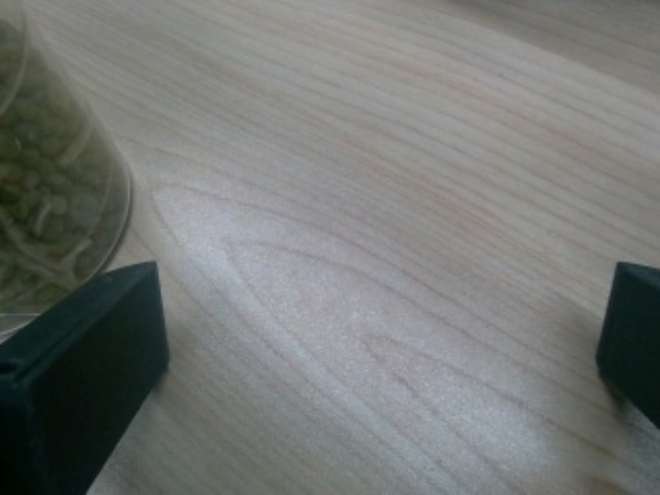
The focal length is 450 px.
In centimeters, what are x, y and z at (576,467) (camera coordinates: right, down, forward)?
(5.1, 4.6, 9.1)

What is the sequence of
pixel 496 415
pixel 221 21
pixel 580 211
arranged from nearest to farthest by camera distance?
pixel 496 415 → pixel 580 211 → pixel 221 21

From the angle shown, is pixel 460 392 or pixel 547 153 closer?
pixel 460 392

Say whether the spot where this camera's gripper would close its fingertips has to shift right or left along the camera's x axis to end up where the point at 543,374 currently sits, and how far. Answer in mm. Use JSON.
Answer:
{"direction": "right", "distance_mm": 37}

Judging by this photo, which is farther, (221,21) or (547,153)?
(221,21)

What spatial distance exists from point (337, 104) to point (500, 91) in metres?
0.053

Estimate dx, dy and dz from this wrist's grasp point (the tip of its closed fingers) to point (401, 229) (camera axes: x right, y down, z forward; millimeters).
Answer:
(7, -11, 8)

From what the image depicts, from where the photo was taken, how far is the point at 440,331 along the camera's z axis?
0.107 meters

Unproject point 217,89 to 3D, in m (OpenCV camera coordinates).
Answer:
(-0.037, -0.052, 0.148)

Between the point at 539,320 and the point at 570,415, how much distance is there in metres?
0.022

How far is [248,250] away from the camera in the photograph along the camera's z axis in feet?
0.393

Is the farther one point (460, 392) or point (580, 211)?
point (580, 211)

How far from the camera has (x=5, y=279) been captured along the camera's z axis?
9.7 cm

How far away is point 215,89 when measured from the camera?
0.486ft

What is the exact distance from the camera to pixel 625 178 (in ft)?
0.409

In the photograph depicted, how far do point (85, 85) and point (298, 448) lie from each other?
136 millimetres

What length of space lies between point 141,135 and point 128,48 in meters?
0.042

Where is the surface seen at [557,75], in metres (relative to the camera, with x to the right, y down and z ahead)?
(0.075, -0.057, 0.145)

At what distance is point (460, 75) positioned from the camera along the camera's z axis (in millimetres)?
147

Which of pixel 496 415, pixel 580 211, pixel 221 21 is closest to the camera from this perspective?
pixel 496 415

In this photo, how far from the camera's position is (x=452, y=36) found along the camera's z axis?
15.6cm

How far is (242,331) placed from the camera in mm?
109

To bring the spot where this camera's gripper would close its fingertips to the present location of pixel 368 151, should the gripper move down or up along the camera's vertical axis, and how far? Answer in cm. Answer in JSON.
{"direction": "up", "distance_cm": 3.5}

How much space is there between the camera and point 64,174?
3.90 inches

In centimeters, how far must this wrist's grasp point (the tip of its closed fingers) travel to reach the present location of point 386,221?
1.7

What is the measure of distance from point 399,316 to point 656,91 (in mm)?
114

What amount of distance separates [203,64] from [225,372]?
0.347ft
